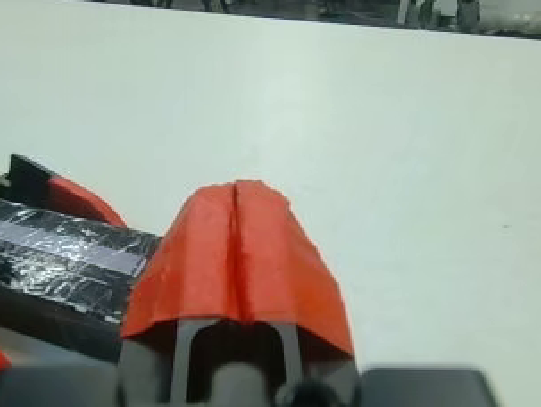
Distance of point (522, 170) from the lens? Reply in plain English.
From the lens, point (522, 170) is about 34.9 cm away.
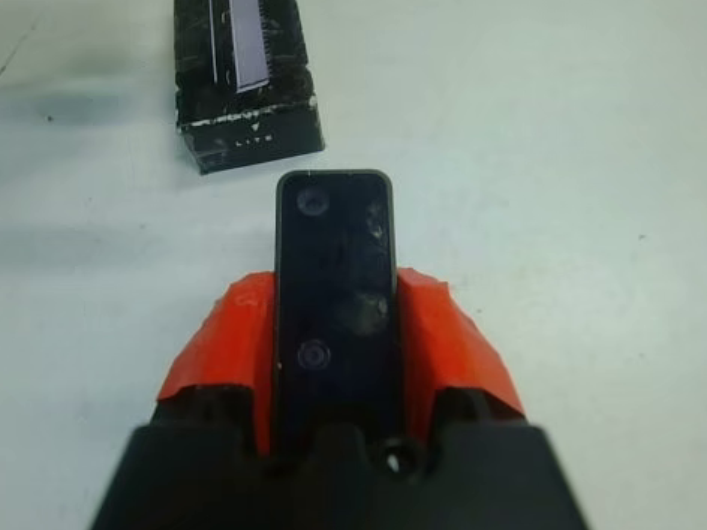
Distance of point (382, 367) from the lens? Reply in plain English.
From the lens, point (382, 367) is about 10.6 cm away.
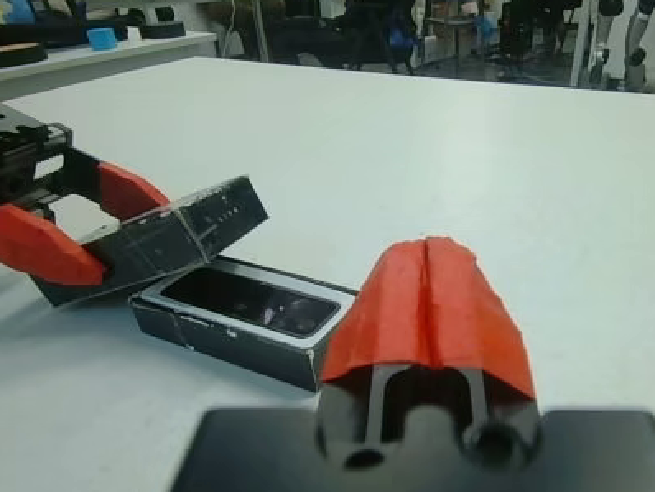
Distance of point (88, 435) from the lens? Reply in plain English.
From the lens, point (88, 435) is about 20.8 cm away.
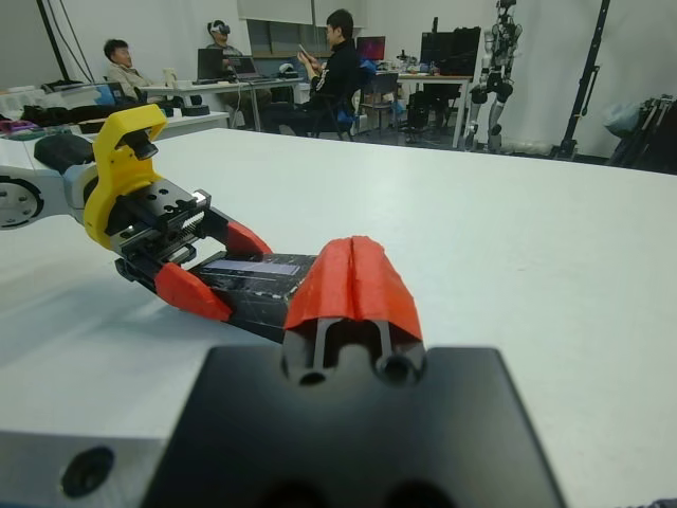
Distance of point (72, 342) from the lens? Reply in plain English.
From the lens, point (72, 342) is about 21.6 cm away.
